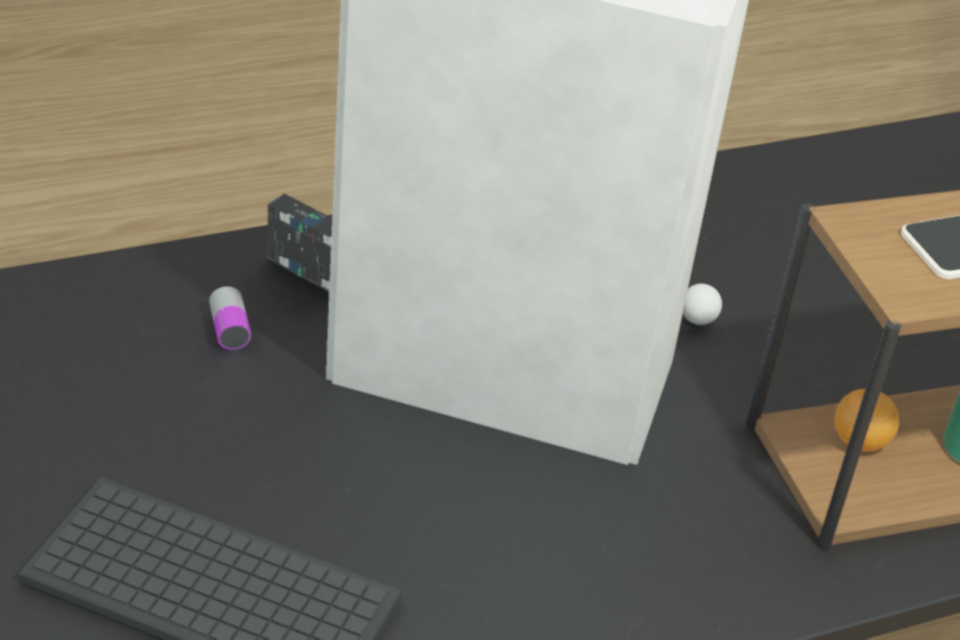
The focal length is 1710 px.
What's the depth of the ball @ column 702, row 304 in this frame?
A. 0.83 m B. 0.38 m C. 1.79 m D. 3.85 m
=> C
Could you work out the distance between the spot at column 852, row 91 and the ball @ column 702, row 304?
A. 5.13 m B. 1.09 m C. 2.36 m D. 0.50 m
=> C
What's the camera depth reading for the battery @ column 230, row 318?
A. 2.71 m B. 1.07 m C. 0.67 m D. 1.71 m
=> D
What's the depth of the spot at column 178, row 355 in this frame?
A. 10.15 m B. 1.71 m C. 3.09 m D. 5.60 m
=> B
